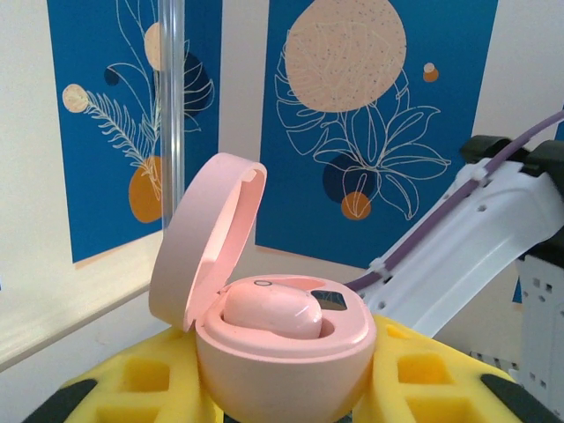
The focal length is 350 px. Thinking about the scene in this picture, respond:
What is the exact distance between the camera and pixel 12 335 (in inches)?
22.95

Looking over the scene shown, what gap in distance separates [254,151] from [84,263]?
1.391 ft

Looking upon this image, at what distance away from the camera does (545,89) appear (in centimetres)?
56.4

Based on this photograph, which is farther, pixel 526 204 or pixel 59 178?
pixel 59 178

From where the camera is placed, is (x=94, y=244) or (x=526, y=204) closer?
(x=526, y=204)

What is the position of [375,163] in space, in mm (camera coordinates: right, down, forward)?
(186, -95, 691)

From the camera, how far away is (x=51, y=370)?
56.4cm

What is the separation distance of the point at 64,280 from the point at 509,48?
0.898 metres

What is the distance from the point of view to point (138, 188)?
79.8 cm

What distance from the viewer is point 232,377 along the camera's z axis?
0.062 m

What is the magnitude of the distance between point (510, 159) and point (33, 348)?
768 millimetres

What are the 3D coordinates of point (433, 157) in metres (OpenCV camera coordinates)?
(0.283, -0.101, 0.648)

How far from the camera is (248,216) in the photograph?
10.1 cm

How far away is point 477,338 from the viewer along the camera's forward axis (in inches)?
26.89

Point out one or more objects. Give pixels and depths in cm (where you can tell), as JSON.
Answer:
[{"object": "dark window", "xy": [328, 300]}, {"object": "pink charging case", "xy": [282, 361], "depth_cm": 5.8}]

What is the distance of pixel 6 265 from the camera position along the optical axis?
1.831 feet

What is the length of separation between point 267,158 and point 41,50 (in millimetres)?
445

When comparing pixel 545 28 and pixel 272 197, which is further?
pixel 272 197
